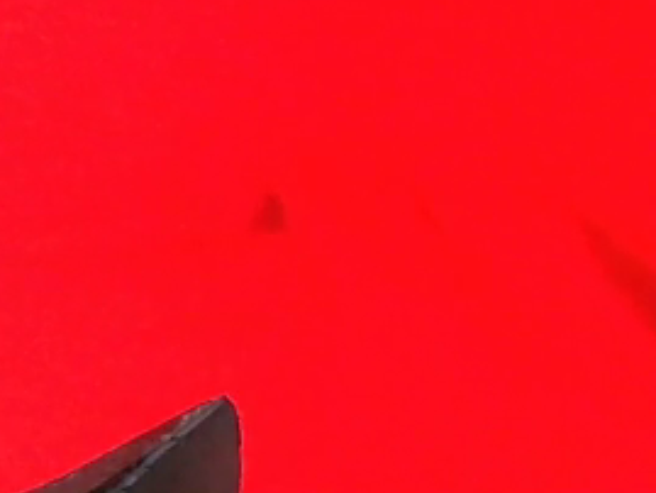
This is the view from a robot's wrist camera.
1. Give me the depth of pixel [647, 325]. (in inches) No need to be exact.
10 in or so.
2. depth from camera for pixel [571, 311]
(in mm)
It's about 266 mm away.
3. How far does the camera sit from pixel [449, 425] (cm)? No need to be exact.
Roughly 29 cm.
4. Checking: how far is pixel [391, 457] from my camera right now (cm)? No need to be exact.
That's 30 cm.
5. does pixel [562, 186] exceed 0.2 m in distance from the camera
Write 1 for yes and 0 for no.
1
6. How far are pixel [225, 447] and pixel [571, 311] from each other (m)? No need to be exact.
Roughly 0.15 m in a straight line.
